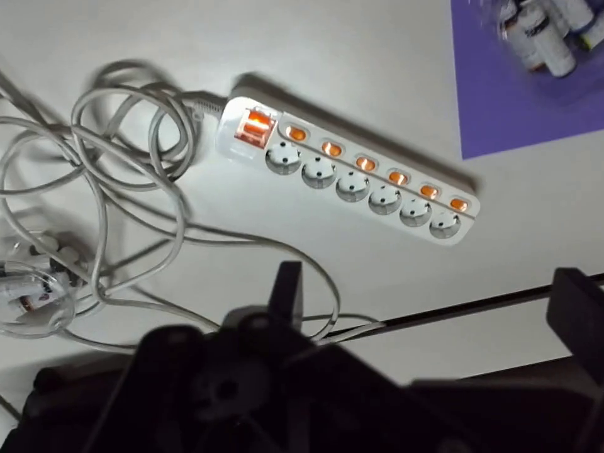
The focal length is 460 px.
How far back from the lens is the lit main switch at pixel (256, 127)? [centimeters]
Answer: It's roughly 48.0 centimeters from the lens.
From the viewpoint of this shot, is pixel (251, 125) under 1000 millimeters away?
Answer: yes
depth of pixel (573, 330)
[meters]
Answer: I'd say 0.139 meters.
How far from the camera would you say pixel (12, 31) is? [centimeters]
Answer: About 46.8 centimeters.
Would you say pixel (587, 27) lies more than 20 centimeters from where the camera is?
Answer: yes
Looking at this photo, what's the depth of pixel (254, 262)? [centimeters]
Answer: It's 61.7 centimeters away.
